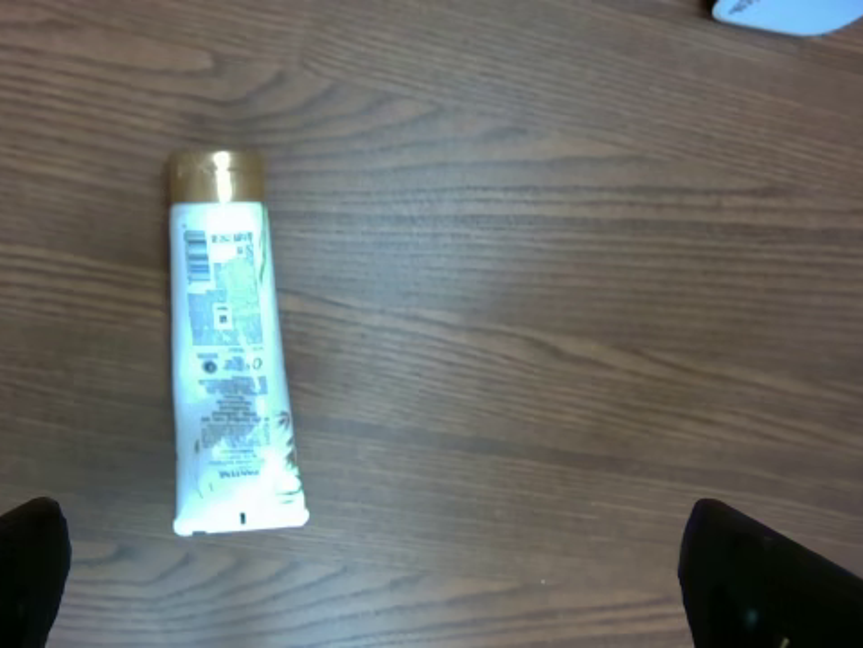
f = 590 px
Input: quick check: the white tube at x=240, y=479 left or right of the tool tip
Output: left
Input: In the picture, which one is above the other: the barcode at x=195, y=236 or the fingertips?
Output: The barcode at x=195, y=236.
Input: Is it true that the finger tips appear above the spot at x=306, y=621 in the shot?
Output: Yes.
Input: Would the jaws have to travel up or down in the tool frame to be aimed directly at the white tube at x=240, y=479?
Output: Down.
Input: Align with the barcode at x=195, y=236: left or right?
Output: left
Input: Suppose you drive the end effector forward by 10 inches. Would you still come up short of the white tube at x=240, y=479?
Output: No.
